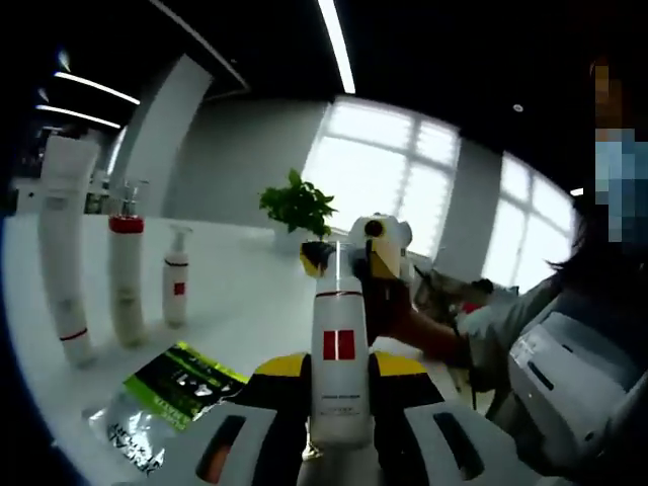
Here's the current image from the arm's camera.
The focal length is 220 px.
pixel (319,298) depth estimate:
12.3 centimeters
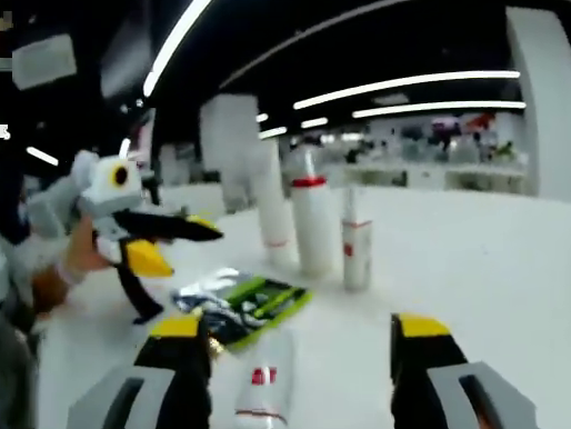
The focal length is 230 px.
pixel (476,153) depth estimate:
234.0 centimeters
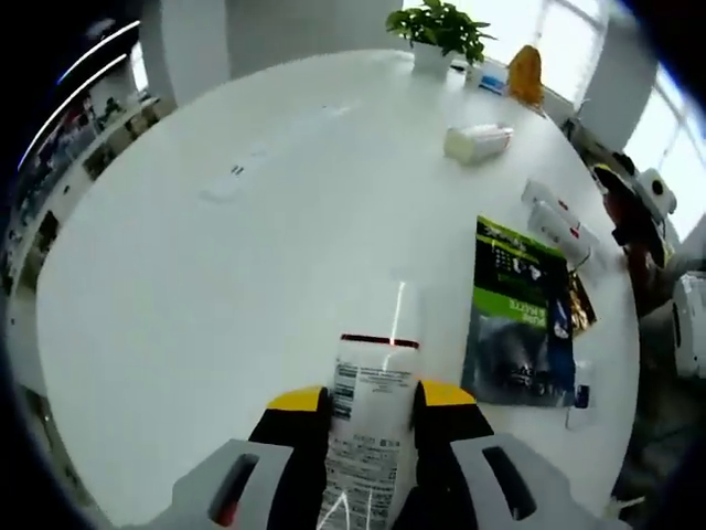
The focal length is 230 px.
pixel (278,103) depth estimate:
32.7 centimeters
